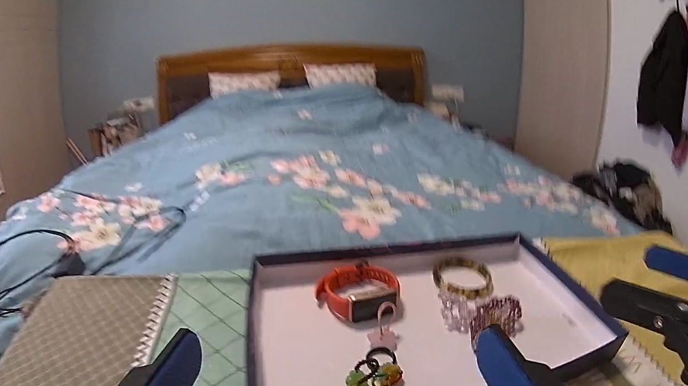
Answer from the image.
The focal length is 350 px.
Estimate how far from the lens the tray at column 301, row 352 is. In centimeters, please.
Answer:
Close to 24.8 cm.
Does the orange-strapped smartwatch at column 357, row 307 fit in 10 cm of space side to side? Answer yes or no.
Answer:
yes
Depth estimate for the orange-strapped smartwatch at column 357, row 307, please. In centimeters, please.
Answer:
27.1 cm or so.
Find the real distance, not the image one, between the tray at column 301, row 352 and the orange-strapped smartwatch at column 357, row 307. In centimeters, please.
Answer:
That's roughly 5.8 cm.
